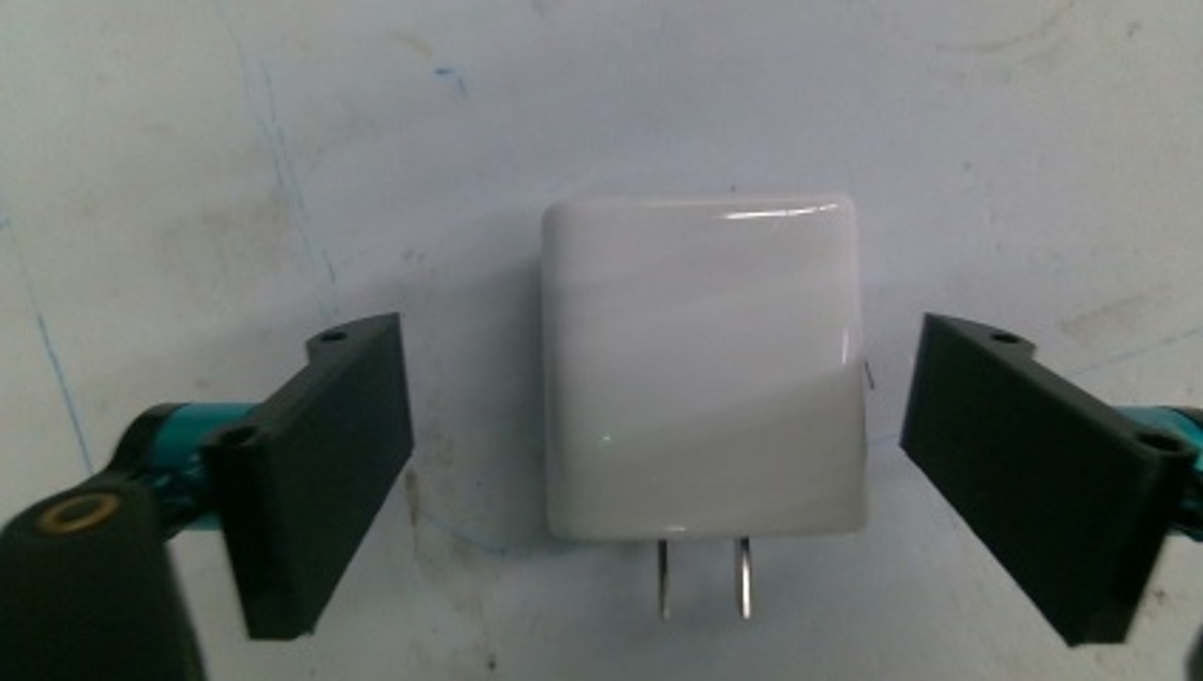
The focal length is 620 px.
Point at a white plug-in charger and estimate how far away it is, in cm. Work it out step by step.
Pixel: (705, 288)
Edges: (699, 200), (708, 538)
Apparent size = sqrt((708 - 699)^2 + (538 - 200)^2) = 338 px
Real size ≈ 5.0 cm
Distance from the camera = focal length * real size / apparent size = 620 * 5.0 / 338 = 9.2 cm
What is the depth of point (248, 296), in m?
0.12
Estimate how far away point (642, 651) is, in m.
0.11
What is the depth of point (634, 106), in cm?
11.6
